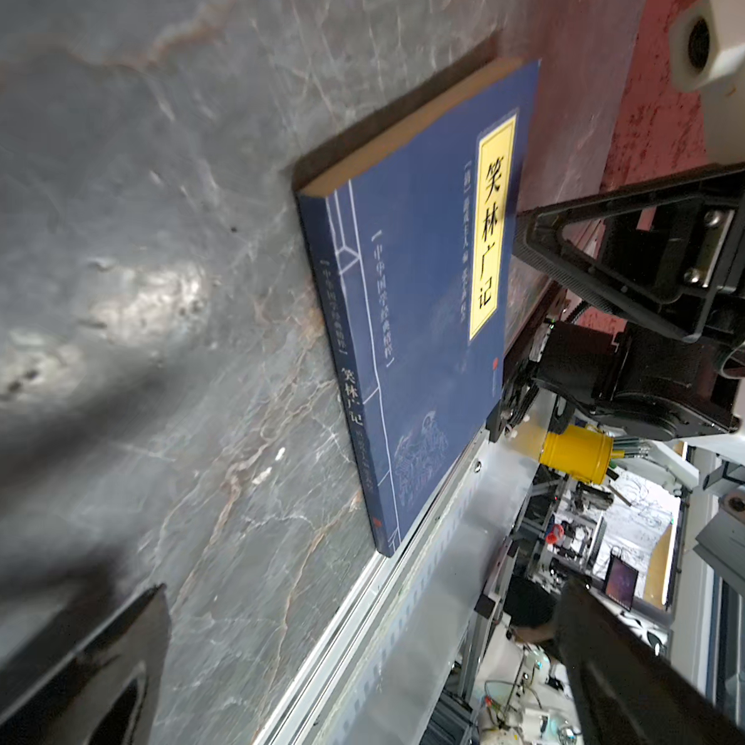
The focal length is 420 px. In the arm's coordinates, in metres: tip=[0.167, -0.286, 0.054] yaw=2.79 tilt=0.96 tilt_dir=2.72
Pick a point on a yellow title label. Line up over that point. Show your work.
Yellow title label: pixel (495, 148)
Spot straight below the gripper: (218, 511)
Error right in the picture ≈ 0.137 m
Error up in the picture ≈ 0.077 m
Picture right, in the arm's axes = (cos(yaw), sin(yaw)) = (cos(2.79), sin(2.79)) = (-0.939, 0.344)
Picture up, in the arm's axes = (-sin(yaw), cos(yaw)) = (-0.344, -0.939)
Move = error right × picture right + error up × picture up = 0.137 × (-0.939, 0.344) + 0.077 × (-0.344, -0.939) = (-0.155, -0.025) m
New position = tip + move = (0.167, -0.286) + (-0.155, -0.025) = (0.012, -0.311) m
Distance to move = √((-0.155)² + (-0.025)²) = 0.157 m
Lined up to begin with (within 0.02 m)? 0.157 ≥ 0.02, so no
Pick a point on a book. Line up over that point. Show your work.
Book: pixel (407, 213)
Spot straight below the gripper: (218, 511)
Error right in the picture ≈ 0.075 m
Error up in the picture ≈ 0.063 m
Picture right, in the arm's axes = (cos(yaw), sin(yaw)) = (cos(2.79), sin(2.79)) = (-0.939, 0.344)
Picture up, in the arm's axes = (-sin(yaw), cos(yaw)) = (-0.344, -0.939)
Move = error right × picture right + error up × picture up = 0.075 × (-0.939, 0.344) + 0.063 × (-0.344, -0.939) = (-0.092, -0.033) m
New position = tip + move = (0.167, -0.286) + (-0.092, -0.033) = (0.075, -0.319) m
Distance to move = √((-0.092)² + (-0.033)²) = 0.098 m
Lined up to begin with (within 0.02 m)? 0.098 ≥ 0.02, so no
